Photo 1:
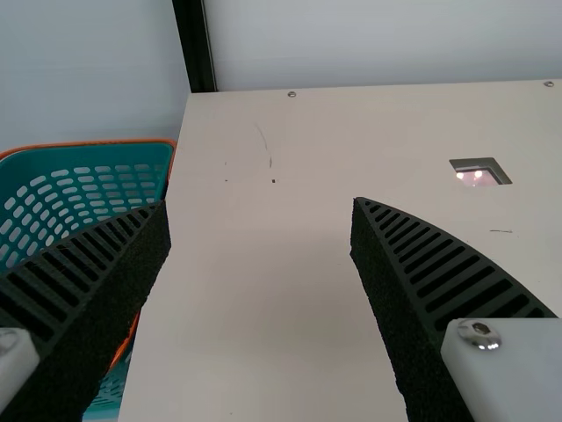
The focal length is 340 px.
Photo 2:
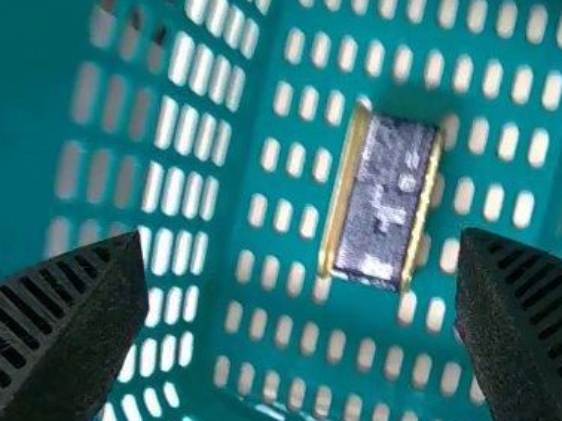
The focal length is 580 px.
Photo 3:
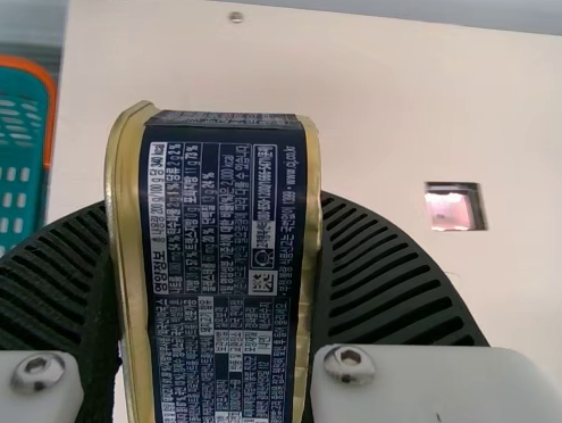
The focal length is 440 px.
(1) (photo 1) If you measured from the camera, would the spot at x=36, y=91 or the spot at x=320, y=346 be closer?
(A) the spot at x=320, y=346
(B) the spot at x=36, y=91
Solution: A
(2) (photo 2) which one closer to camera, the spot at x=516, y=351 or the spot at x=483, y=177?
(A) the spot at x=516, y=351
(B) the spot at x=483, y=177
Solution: A
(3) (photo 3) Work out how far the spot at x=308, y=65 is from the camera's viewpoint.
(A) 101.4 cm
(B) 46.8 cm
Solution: B
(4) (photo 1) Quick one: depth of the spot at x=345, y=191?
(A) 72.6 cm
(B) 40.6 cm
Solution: B
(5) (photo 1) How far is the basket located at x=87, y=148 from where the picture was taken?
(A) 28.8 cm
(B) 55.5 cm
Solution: B
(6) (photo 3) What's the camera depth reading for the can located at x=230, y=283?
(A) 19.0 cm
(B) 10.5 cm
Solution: B
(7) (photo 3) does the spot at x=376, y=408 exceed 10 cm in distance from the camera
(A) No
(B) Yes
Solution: A
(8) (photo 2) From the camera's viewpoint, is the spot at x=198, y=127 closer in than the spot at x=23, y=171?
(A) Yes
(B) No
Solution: B
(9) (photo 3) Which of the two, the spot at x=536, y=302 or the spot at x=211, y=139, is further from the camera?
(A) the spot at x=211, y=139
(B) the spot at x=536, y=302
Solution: B
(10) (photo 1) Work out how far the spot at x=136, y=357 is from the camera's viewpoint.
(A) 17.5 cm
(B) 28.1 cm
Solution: B
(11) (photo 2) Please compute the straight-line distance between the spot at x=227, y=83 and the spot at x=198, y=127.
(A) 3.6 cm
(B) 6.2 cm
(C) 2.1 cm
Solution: A
